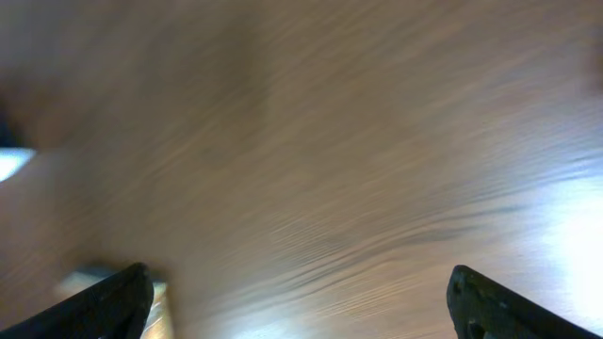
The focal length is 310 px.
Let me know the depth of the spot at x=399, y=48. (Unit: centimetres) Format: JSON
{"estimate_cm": 21.6}
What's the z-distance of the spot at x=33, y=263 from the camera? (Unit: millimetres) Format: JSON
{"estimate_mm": 399}
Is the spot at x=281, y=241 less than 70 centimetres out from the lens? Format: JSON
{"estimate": true}
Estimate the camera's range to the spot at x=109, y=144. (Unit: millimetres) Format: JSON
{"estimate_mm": 315}
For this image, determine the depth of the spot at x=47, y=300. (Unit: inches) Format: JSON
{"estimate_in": 16.1}
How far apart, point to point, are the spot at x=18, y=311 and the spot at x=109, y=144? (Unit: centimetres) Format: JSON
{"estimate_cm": 33.1}
